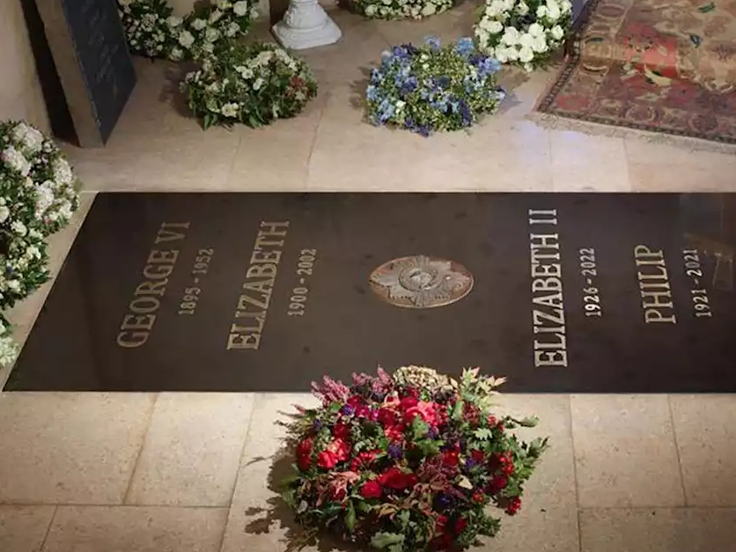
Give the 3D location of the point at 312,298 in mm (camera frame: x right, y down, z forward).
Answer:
(-205, 82, 4515)

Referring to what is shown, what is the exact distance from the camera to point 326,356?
422 cm

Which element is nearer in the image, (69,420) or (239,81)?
(69,420)

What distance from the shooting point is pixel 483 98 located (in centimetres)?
570

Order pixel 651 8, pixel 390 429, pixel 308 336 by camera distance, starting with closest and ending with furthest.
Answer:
1. pixel 390 429
2. pixel 308 336
3. pixel 651 8

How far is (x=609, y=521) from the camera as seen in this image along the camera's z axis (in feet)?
11.5

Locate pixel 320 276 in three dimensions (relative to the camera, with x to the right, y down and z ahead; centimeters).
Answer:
(-18, 0, 464)

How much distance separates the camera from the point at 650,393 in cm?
397

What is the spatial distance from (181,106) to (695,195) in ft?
8.35

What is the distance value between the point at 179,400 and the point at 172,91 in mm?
2511

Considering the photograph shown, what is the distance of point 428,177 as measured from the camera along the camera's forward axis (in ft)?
17.2

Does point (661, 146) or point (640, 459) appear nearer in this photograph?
point (640, 459)

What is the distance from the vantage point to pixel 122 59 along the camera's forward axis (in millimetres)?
6047

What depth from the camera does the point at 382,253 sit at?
4.74m

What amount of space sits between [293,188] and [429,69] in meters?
0.99

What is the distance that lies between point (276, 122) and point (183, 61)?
0.98 meters

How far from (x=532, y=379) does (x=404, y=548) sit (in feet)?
3.08

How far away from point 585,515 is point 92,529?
1451 millimetres

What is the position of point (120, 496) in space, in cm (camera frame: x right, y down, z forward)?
(-75, 67, 371)

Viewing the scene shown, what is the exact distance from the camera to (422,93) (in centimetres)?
563

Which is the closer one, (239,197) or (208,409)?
(208,409)

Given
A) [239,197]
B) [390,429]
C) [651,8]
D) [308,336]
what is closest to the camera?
[390,429]

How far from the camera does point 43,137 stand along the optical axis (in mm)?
5221
